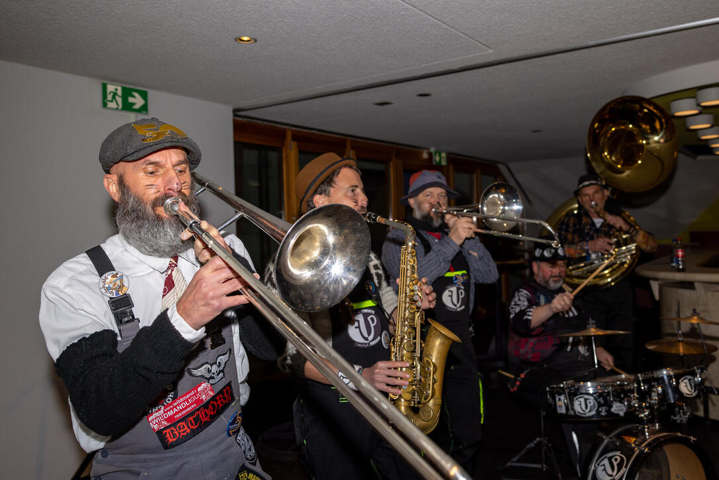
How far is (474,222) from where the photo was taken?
3453mm

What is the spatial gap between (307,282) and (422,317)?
1.18m

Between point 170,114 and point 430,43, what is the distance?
2.28 metres

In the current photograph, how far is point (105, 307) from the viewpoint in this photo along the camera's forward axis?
1.49 meters

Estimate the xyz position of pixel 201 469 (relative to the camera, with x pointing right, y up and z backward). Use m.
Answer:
(-0.45, -0.66, -1.54)

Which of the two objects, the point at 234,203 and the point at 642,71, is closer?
the point at 234,203

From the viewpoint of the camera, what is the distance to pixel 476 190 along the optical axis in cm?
977

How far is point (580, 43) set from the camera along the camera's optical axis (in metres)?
3.55

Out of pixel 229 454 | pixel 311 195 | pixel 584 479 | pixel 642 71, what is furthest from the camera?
pixel 642 71

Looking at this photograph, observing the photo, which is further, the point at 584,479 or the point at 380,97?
the point at 380,97

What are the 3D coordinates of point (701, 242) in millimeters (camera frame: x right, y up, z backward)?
(5862, -40, -9227)

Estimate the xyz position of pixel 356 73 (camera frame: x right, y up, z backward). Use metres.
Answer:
(-0.02, 1.26, -4.08)

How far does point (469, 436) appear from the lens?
3359mm

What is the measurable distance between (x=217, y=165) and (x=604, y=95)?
12.2 ft

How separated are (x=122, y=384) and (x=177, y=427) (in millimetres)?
298

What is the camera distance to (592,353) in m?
3.78

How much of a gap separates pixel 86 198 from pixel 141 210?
276cm

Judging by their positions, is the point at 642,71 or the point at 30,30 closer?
the point at 30,30

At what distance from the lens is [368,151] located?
723cm

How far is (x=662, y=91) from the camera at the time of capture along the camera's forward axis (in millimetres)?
4531

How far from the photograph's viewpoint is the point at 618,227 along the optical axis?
5422 millimetres

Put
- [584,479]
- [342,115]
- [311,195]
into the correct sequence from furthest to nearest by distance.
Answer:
1. [342,115]
2. [584,479]
3. [311,195]

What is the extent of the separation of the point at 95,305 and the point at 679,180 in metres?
10.0
